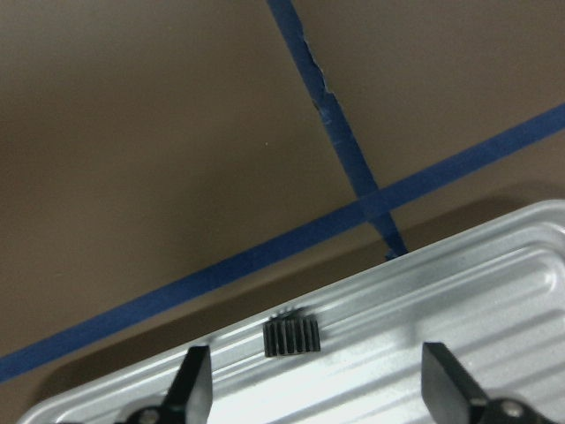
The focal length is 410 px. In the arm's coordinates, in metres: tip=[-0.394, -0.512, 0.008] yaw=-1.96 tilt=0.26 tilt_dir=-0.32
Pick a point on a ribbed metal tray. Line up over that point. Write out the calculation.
Ribbed metal tray: at (481, 291)
Spot straight below the gripper: (313, 355)
Offset right in the image ≈ 0.070 m
Offset up in the image ≈ 0.024 m
Image right, in the arm's axes = (cos(yaw), sin(yaw)) = (cos(-1.96), sin(-1.96)) = (-0.379, -0.925)
Image up, in the arm's axes = (-sin(yaw), cos(yaw)) = (0.925, -0.379)
Move = offset right × image right + offset up × image up = 0.070 × (-0.379, -0.925) + 0.024 × (0.925, -0.379) = (-0.004, -0.074) m
Target = tip + move = (-0.394, -0.512) + (-0.004, -0.074) = (-0.398, -0.586) m
Distance to move = √((-0.004)² + (-0.074)²) = 0.074 m
Lined up to begin with (within 0.02 m)? 0.074 ≥ 0.02, so no
